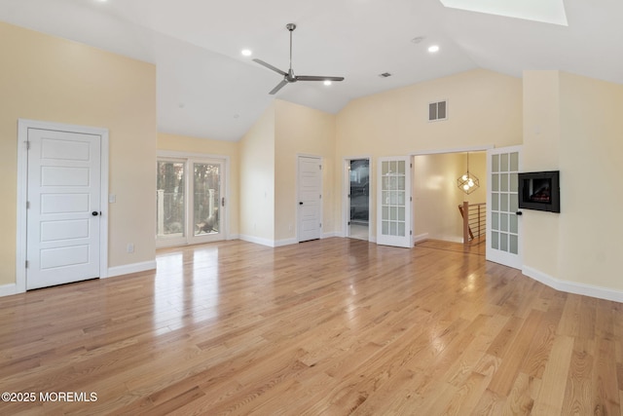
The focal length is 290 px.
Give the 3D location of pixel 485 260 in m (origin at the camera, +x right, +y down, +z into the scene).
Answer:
(3.28, 0.99, 5.50)

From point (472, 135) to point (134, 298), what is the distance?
249 inches

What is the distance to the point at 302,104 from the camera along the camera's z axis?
23.9 feet

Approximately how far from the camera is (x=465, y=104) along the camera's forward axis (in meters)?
5.86

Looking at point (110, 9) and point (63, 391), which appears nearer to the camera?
point (63, 391)

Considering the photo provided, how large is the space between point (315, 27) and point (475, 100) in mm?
3562

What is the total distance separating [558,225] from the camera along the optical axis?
390cm

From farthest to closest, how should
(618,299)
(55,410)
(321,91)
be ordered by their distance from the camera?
1. (321,91)
2. (618,299)
3. (55,410)

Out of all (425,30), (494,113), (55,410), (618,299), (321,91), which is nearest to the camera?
(55,410)

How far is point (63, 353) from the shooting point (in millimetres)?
2359

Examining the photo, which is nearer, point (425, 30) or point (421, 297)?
point (421, 297)

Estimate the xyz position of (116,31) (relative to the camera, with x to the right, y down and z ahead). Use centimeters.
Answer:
(-266, -240, 396)

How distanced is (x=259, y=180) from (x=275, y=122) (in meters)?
1.48

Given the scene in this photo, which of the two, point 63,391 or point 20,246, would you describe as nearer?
point 63,391

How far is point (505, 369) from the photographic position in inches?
84.0

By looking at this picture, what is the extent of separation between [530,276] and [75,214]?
673cm

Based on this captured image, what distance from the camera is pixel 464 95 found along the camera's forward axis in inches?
231

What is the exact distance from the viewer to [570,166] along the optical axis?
3768 millimetres

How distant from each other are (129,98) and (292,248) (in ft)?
13.5

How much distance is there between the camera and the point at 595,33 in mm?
2611

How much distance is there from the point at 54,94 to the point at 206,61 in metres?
2.24

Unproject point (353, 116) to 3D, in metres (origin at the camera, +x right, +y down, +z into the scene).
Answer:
(1.13, -2.44, 7.75)

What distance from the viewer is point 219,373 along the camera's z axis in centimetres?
209
